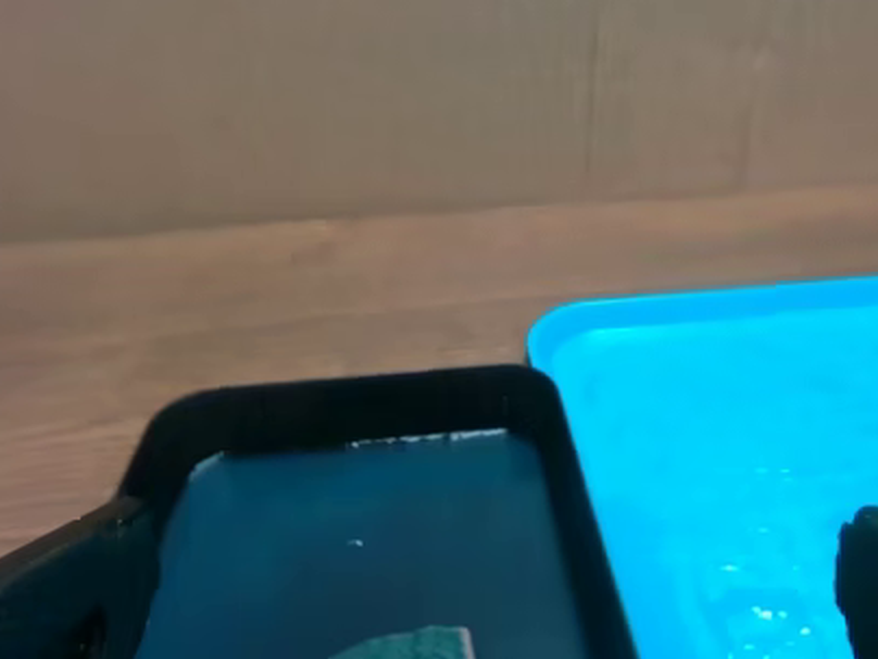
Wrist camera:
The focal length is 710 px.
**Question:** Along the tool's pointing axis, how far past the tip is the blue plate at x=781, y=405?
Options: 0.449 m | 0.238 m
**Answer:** 0.238 m

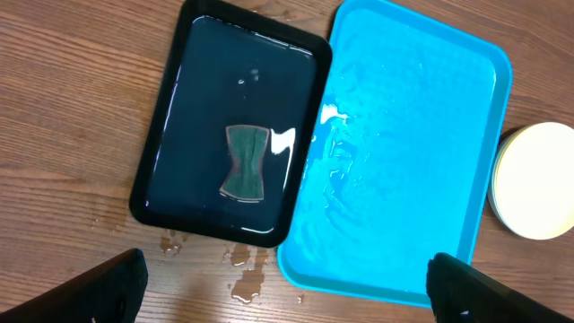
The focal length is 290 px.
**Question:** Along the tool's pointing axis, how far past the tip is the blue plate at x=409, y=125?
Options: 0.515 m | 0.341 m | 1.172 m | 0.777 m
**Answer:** 0.341 m

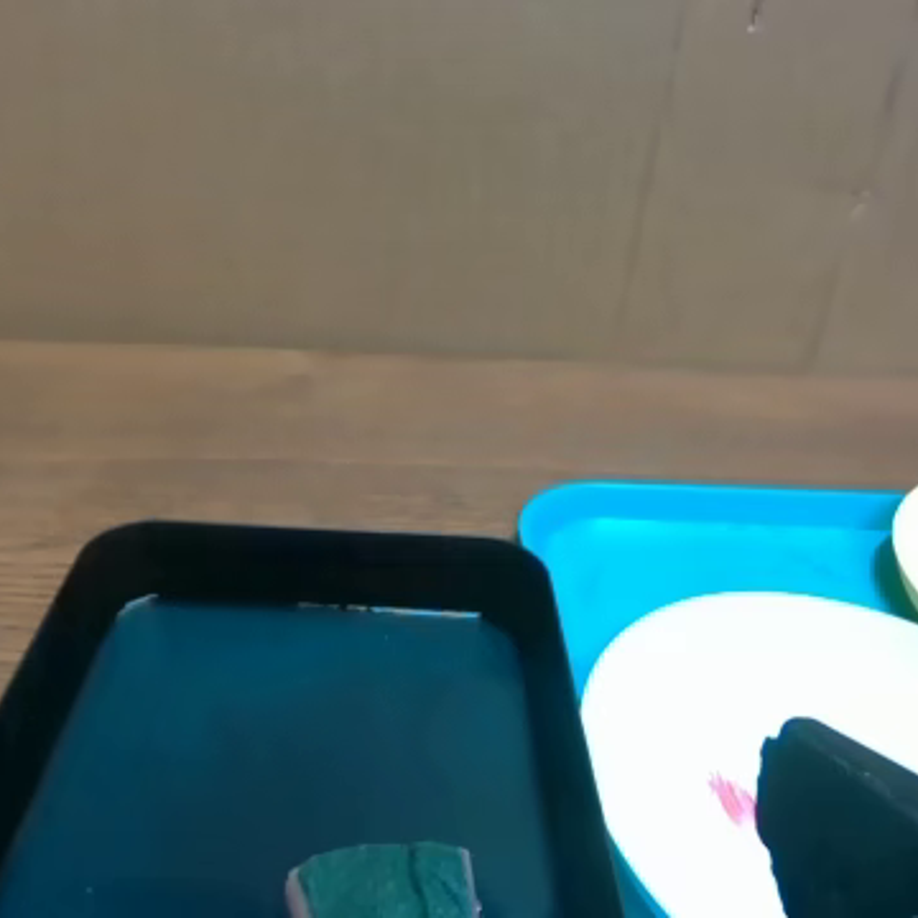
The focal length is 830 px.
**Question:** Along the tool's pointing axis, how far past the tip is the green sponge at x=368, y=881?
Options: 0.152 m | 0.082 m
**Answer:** 0.082 m

